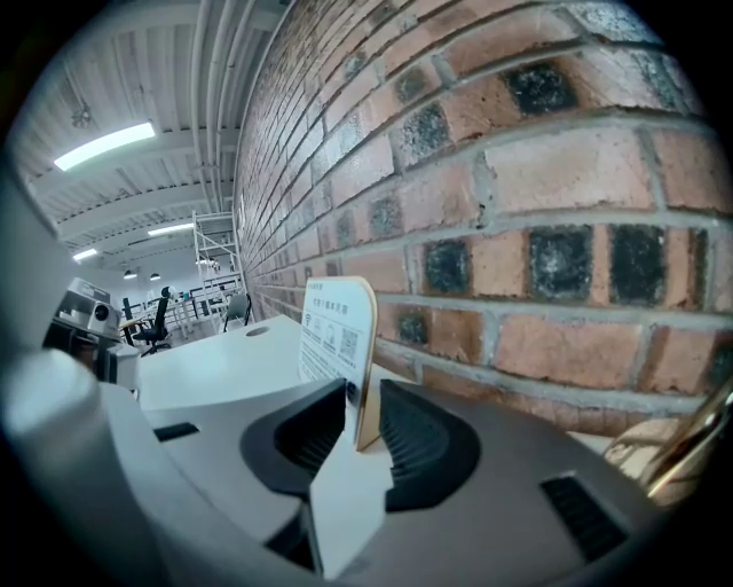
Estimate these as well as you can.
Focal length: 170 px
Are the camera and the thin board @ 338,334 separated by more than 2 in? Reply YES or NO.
YES

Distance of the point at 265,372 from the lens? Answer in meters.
Roughly 0.224 m from the viewpoint.

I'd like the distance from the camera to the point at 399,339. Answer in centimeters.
About 19.7 cm from the camera.

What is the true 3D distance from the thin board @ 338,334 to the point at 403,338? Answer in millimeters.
Approximately 97 mm.

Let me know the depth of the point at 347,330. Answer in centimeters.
11.6 cm, roughly.

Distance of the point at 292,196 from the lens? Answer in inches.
Depth: 13.6 in.

